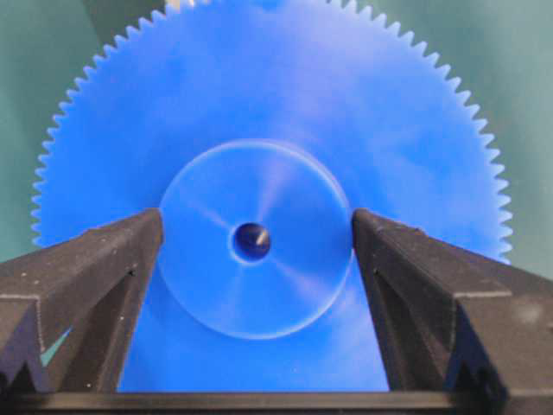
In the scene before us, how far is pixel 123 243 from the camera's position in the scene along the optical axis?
0.463ft

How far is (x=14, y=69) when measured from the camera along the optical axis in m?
0.274

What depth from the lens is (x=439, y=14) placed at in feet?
0.736

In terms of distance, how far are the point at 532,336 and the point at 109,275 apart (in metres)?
0.092

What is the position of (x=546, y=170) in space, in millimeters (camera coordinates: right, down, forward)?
(118, -14, 231)

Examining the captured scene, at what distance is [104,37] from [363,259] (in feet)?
0.578

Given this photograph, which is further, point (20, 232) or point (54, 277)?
point (20, 232)

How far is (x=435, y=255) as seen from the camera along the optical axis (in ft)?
0.384

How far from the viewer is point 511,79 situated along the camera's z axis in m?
0.226

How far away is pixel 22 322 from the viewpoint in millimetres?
93

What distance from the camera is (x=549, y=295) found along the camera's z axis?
0.309 feet

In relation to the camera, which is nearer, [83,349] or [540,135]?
[83,349]

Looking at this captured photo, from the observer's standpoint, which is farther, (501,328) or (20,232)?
(20,232)

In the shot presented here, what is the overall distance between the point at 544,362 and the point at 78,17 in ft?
0.812

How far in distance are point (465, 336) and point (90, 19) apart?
232 millimetres

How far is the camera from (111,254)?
13.3 cm

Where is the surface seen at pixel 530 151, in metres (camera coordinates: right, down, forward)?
(0.111, -0.022, 0.231)

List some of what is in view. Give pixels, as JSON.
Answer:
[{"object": "large gear", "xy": [260, 113]}]
